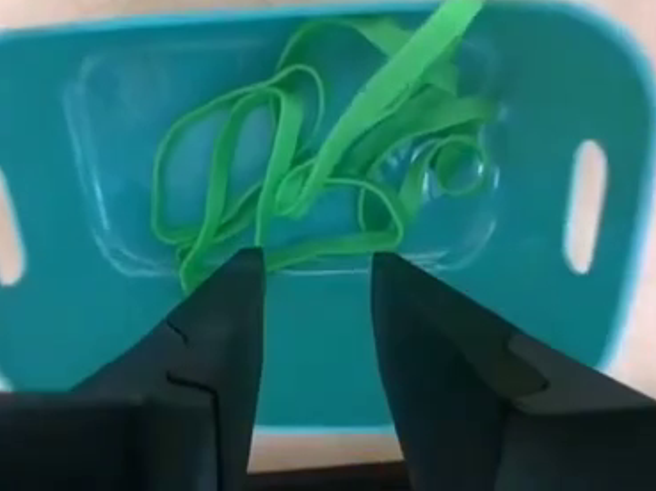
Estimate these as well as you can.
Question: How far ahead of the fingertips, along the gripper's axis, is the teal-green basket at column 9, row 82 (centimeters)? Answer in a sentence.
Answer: The approach depth from the fingertips to the teal-green basket at column 9, row 82 is about 4.2 cm.

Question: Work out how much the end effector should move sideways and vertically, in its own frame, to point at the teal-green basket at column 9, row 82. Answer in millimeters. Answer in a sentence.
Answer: The sideways and vertical offset from the gripper's axis to the teal-green basket at column 9, row 82 is 73 mm to the left and 28 mm up.

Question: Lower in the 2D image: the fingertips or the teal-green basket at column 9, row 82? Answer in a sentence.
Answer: The fingertips are lower in the 2D image.

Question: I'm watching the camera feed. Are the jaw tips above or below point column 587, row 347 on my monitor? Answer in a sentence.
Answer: In the image, the jaw tips are above point column 587, row 347.

